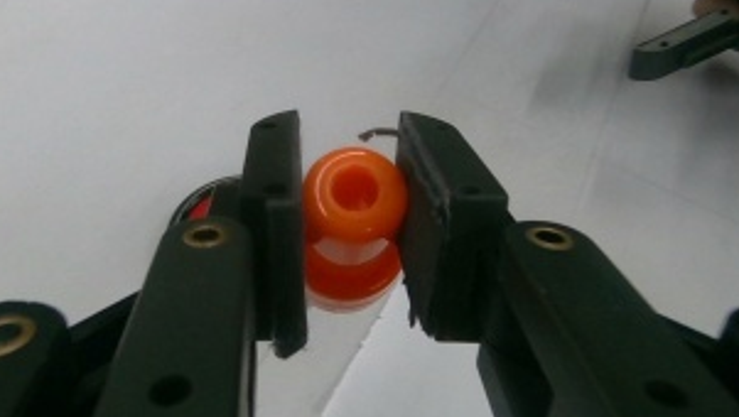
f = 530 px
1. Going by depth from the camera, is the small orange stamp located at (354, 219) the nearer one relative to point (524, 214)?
yes
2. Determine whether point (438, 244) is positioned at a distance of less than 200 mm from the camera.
yes
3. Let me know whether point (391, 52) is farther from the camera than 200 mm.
yes
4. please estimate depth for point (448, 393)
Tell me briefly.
Roughly 214 mm from the viewpoint.
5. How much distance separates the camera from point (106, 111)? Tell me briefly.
Estimated at 260 mm.
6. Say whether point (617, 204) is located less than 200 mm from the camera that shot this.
no
